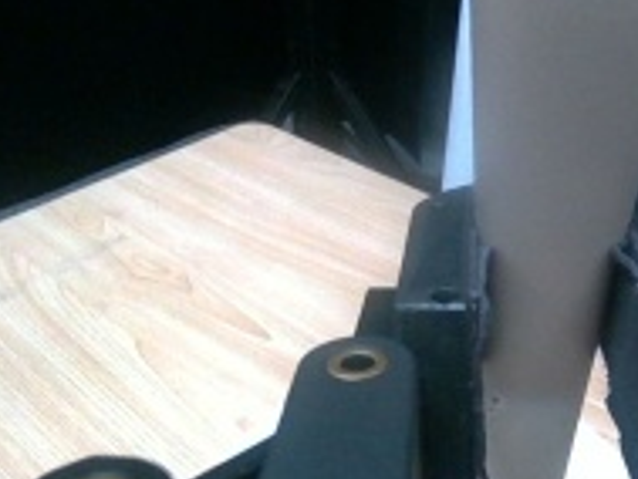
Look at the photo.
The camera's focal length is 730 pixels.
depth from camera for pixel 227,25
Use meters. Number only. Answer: 1.7
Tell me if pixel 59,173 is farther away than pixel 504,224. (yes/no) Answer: Yes.
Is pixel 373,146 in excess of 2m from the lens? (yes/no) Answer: No.
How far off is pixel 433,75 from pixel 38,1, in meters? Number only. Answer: 0.8
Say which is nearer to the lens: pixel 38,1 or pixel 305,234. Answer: pixel 305,234
